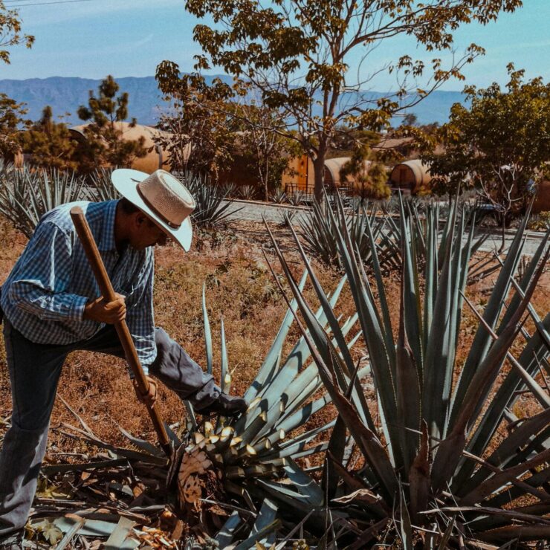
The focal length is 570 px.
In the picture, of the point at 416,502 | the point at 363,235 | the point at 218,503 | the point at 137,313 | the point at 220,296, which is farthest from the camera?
the point at 363,235

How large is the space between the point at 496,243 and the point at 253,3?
23.8 feet

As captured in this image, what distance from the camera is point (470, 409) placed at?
1457 mm

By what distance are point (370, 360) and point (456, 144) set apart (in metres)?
15.8

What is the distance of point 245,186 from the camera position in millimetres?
19969

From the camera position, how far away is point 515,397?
2.25m

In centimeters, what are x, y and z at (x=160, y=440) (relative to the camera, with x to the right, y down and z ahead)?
(-47, 67, 231)

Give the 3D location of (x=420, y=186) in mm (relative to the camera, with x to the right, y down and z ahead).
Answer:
(6814, -4130, 26656)

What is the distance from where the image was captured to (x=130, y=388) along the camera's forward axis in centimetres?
370

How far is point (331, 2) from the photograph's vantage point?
11.7 m

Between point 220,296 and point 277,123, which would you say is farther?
point 277,123

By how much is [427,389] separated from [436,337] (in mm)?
177

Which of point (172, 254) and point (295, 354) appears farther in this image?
point (172, 254)

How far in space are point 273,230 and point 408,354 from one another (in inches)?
438

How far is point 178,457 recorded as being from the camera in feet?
7.13

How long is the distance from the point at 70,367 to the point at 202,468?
6.98 ft

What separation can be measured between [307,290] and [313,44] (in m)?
7.07

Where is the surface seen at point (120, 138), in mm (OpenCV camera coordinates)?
(-6547, -5762, 24016)

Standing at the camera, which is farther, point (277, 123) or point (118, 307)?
point (277, 123)

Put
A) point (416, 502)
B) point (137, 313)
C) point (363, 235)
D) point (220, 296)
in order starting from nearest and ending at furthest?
1. point (416, 502)
2. point (137, 313)
3. point (220, 296)
4. point (363, 235)

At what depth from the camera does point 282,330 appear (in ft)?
9.68

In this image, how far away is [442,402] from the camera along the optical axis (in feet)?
6.13

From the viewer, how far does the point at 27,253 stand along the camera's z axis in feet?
6.56
